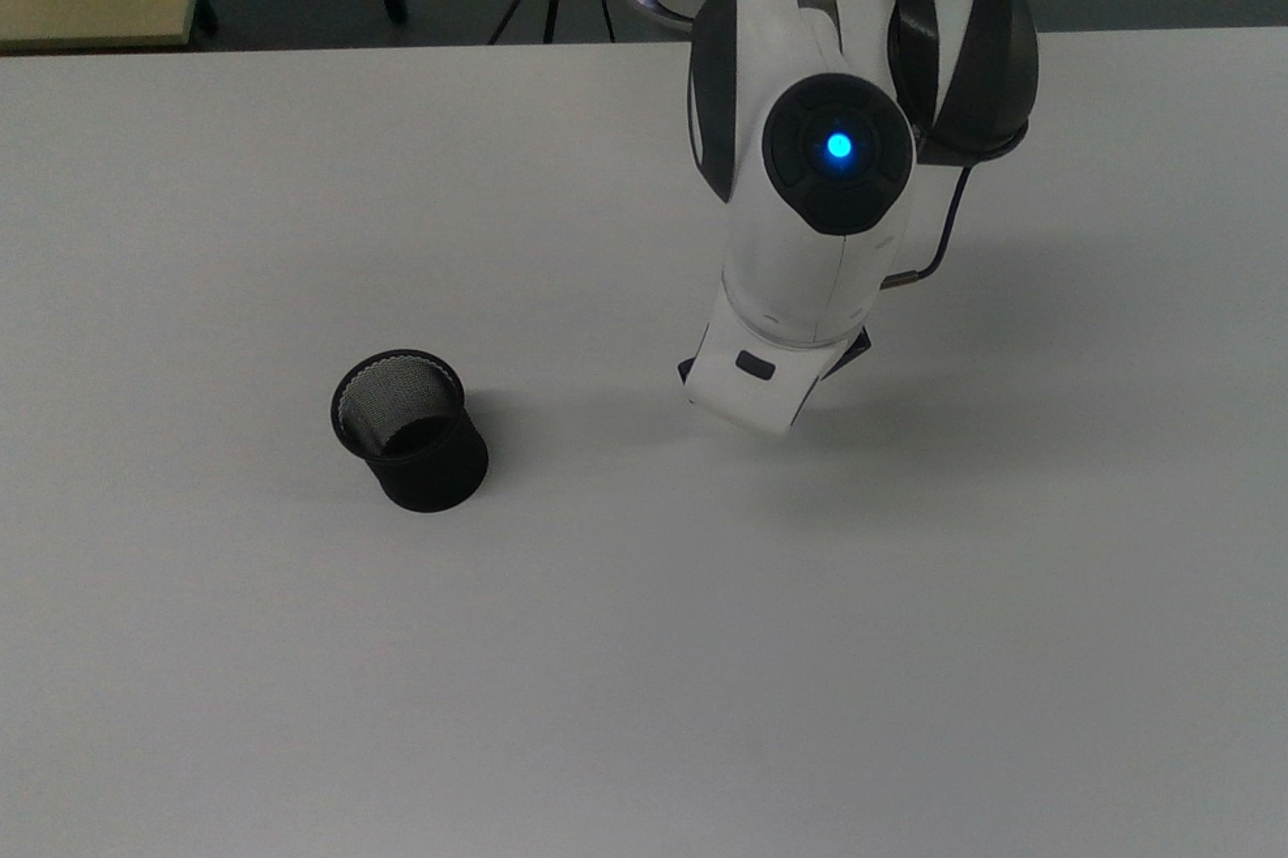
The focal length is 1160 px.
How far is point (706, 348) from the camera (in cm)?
63.7
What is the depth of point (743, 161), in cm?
52.4
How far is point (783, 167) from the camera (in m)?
0.509
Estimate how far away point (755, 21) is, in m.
0.556
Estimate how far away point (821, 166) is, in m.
0.510
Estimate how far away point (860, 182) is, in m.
0.513
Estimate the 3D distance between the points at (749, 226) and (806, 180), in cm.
4.2
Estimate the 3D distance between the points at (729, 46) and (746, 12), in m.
0.018
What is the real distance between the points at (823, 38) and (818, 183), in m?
0.088
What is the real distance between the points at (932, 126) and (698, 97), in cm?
11.8
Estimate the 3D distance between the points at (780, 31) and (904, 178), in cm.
9.9
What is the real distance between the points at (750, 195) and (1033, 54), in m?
0.176
